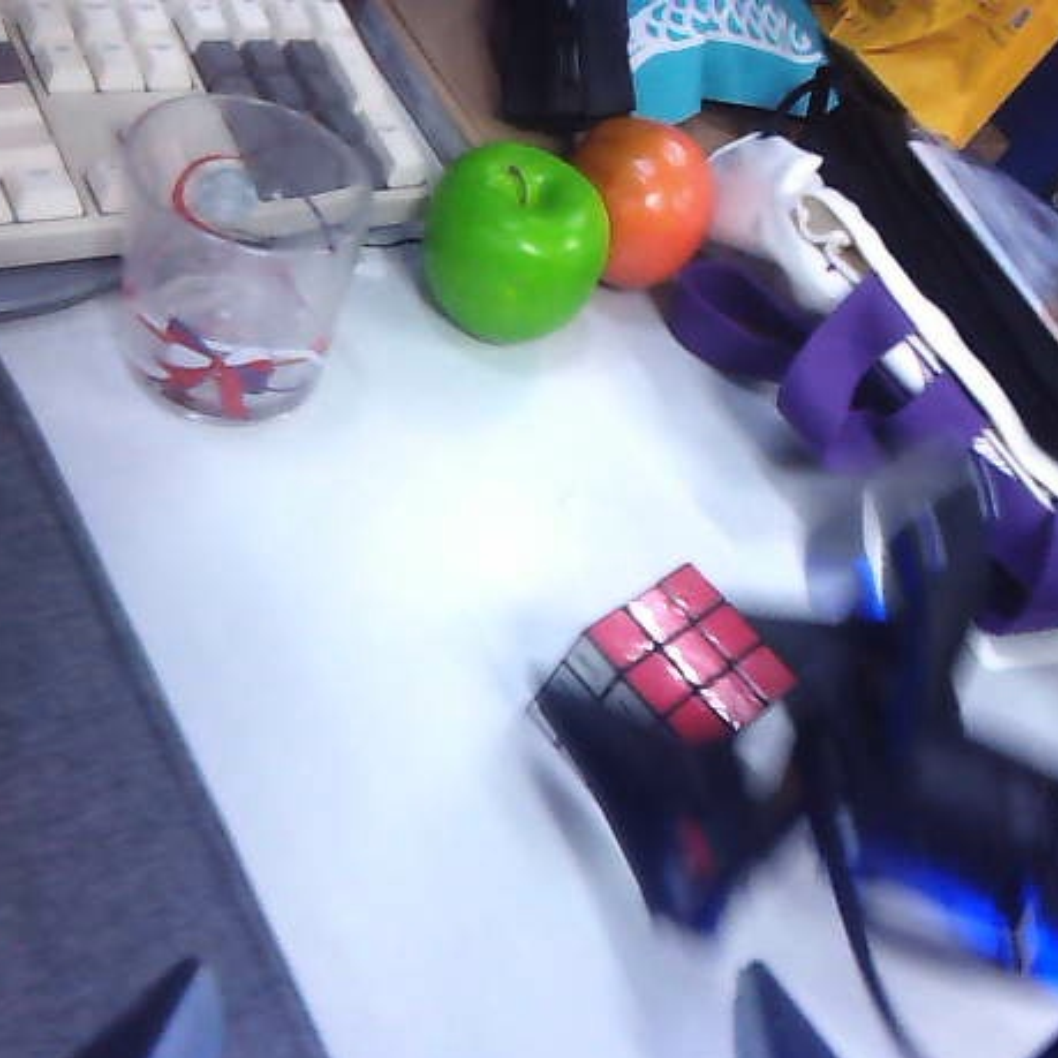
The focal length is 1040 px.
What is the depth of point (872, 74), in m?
0.61
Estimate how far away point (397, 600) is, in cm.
38.2
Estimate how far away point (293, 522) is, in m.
0.38
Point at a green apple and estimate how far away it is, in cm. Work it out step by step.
Location: (515, 220)
Edges: (469, 330), (555, 157)
Size in the image = sqrt((555 - 469)^2 + (330 - 157)^2) = 193 px
Physical size ≈ 8.1 cm
Distance = focal length * physical size / size in the image = 1040 * 8.1 / 193 = 43.6 cm
